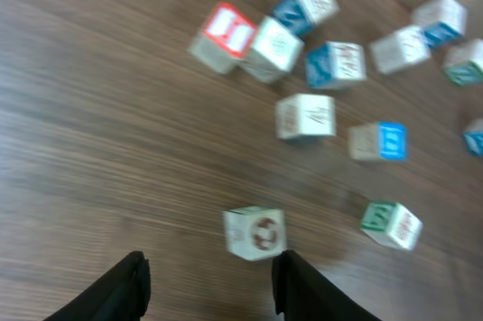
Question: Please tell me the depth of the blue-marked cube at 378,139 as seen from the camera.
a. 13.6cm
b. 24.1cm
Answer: b

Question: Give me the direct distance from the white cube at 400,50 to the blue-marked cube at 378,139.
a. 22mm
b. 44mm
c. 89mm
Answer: c

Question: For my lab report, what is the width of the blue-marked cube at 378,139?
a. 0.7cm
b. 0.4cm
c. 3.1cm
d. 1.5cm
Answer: c

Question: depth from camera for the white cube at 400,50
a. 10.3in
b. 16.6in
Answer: a

